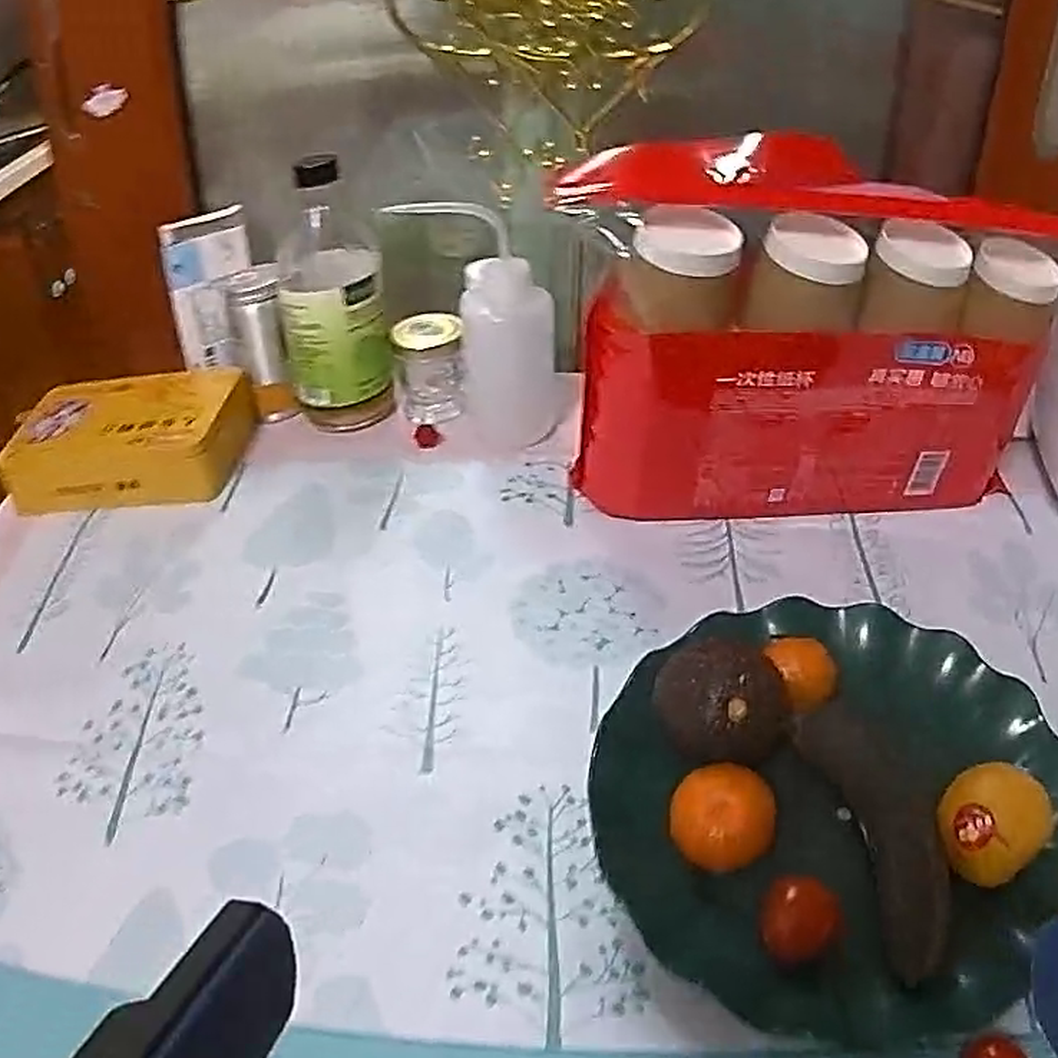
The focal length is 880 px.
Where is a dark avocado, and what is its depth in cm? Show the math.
Location: (717, 696)
Edge pixels: (653, 698), (789, 705)
Size in pixels = √((789 − 653)² + (705 − 698)²) = 136 px
Physical size ≈ 6.1 cm
Depth = focal length × physical size / size in pixels = 880 × 6.1 / 136 = 39.5 cm
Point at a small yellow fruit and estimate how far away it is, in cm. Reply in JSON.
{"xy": [997, 819], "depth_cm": 35.5}
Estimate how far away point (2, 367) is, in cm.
127.7
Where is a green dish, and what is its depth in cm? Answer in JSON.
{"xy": [925, 690], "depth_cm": 45.0}
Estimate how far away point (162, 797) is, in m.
0.39
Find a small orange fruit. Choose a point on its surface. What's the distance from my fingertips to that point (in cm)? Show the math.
Where the fingertips would meet: pixel (651, 891), depth ≈ 13.1 cm
Small orange fruit: pixel (726, 813), depth ≈ 36.2 cm
Ahead = object depth − fingertip depth = 36.2 − 13.1 = 23.1 cm
Right of the fingertips ≈ 3.0 cm
Down from the fingertips ≈ 2.8 cm
Straight-line distance = √(ahead² + right² + down²) = √(23.1² + 3.0² + 2.8²) = 23.5 cm
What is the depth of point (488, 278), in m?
0.52
